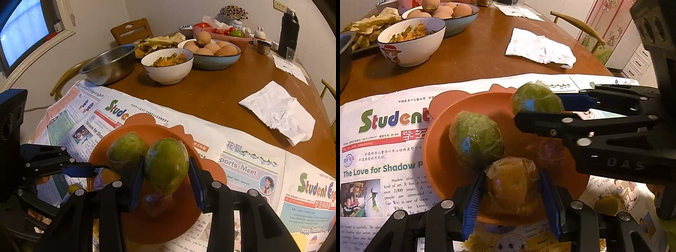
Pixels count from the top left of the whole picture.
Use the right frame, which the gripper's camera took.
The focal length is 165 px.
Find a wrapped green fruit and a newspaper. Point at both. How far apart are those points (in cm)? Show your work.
Wrapped green fruit: pixel (477, 140), depth ≈ 11.9 cm
Newspaper: pixel (378, 177), depth ≈ 11.3 cm
Difference in the image plane ≈ 10.6 cm
Depth difference = 11.9 - 11.3 = 0.6 cm
Total distance = √(difference in the image plane² + depth difference²) = √(10.6² + 0.6²) = 10.6 cm
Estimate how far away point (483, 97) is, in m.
0.169
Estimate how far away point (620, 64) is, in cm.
219.8
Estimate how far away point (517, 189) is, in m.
0.100
